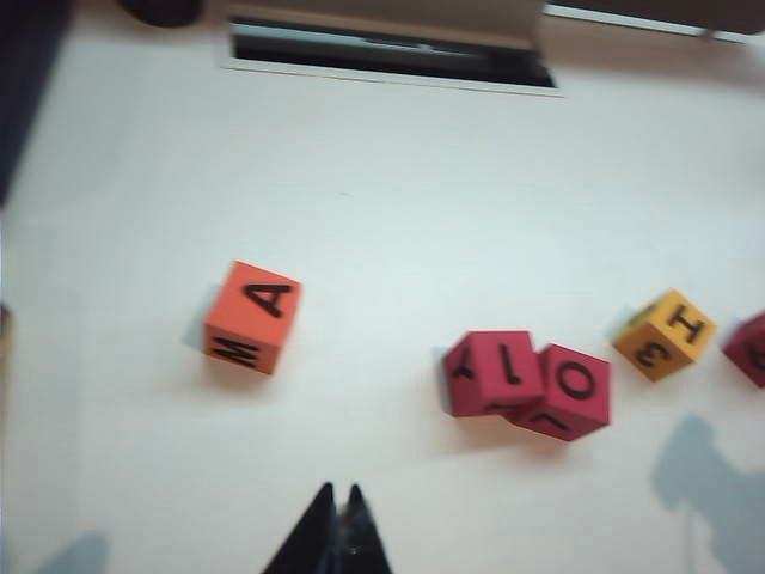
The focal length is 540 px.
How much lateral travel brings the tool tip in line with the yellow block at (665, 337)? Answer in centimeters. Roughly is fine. right: 23 cm
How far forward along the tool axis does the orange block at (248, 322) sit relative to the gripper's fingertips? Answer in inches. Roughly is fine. 9 in
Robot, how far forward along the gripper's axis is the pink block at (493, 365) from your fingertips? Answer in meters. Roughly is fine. 0.24 m
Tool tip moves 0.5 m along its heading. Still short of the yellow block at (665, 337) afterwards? no
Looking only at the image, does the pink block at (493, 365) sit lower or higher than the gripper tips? higher
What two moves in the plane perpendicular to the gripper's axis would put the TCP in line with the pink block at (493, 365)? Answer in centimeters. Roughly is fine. right: 8 cm, down: 15 cm
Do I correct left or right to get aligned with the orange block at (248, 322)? left
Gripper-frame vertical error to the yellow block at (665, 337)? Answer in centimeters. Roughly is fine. down: 17 cm
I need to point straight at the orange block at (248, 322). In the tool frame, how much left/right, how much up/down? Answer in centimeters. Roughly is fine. left: 8 cm, down: 11 cm
